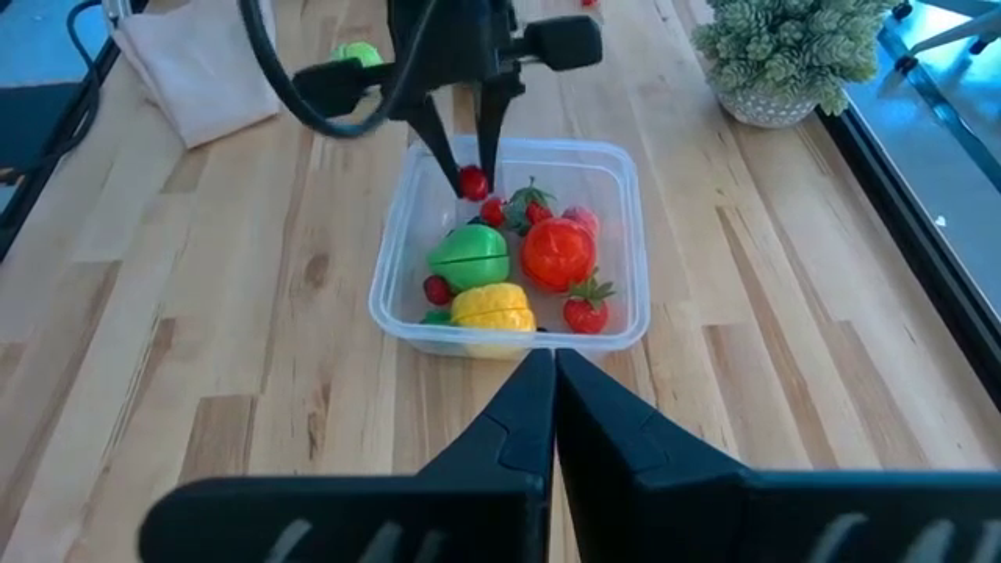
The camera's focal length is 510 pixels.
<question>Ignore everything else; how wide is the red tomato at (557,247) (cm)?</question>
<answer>roughly 5 cm</answer>
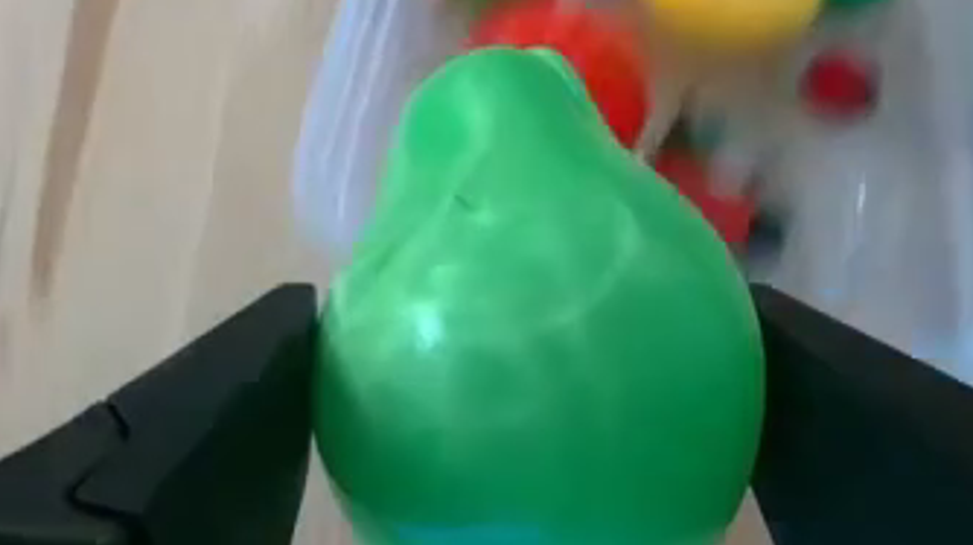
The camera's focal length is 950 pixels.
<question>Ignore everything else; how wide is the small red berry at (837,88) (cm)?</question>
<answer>roughly 2 cm</answer>
